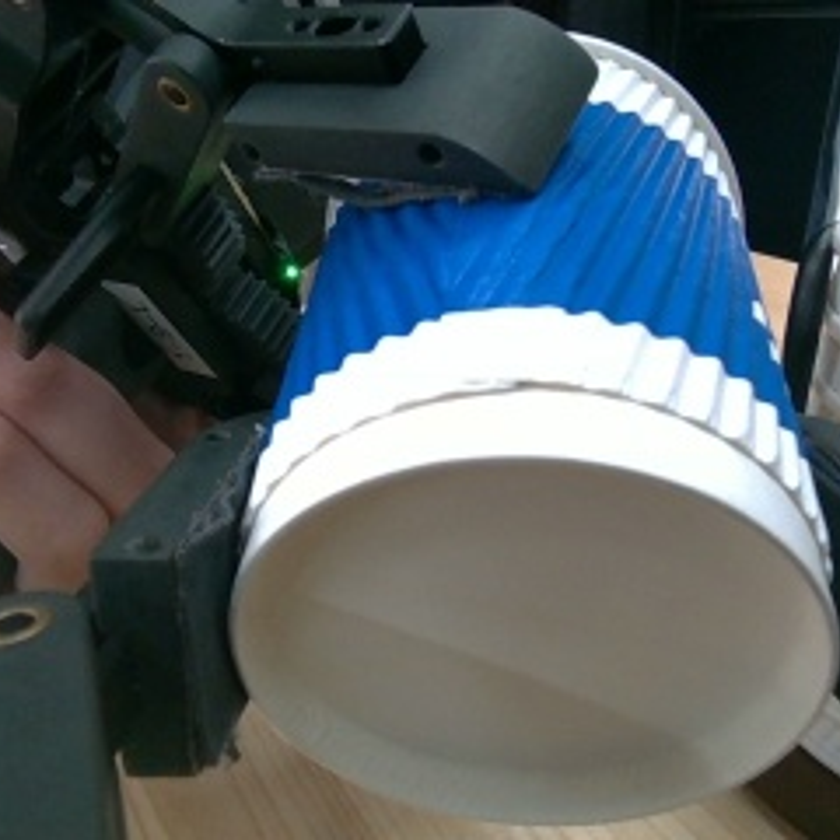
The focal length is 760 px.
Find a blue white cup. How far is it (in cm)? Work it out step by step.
Position in the image: (537, 624)
Opposite edges: (249, 518), (782, 384)
Span in pixels = √((782 - 249)² + (518 - 384)²) = 550 px
Actual span ≈ 5.1 cm
Distance = focal length · actual span / span in pixels = 760 · 5.1 / 550 = 7.0 cm
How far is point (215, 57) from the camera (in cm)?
9.5
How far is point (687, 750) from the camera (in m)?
0.077
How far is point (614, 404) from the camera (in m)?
0.061
